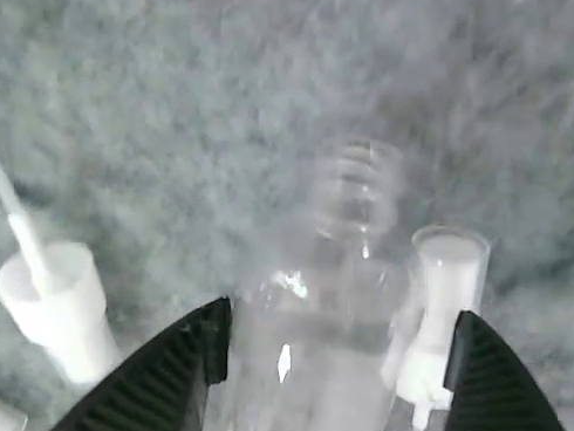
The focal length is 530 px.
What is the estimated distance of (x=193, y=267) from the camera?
0.146m

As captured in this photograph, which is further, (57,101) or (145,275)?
(145,275)

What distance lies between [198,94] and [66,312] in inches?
2.47

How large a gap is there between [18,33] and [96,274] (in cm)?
6.0

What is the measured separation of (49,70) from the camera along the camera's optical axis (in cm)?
12.3

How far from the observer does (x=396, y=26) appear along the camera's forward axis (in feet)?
0.371

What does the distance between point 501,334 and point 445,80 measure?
7.4 centimetres

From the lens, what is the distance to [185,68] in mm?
120

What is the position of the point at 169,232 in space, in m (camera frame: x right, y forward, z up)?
(-0.031, 0.140, -0.005)

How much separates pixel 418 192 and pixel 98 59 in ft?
0.264

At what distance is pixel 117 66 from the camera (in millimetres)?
121

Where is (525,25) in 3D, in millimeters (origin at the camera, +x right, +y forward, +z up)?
(49, 111, 39)

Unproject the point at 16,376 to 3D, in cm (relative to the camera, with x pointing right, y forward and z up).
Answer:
(-9.0, 17.6, -5.4)

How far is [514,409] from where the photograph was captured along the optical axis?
0.306 feet

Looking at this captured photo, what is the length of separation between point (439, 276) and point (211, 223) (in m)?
0.059

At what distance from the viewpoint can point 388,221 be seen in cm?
13.1

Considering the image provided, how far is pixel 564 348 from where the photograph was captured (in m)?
0.149

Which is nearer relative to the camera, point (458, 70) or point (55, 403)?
point (458, 70)

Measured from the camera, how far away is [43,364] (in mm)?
172

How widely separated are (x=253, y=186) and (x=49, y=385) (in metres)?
0.106

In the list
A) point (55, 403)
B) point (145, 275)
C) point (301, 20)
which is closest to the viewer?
point (301, 20)

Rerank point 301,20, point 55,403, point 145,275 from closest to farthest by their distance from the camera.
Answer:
point 301,20, point 145,275, point 55,403
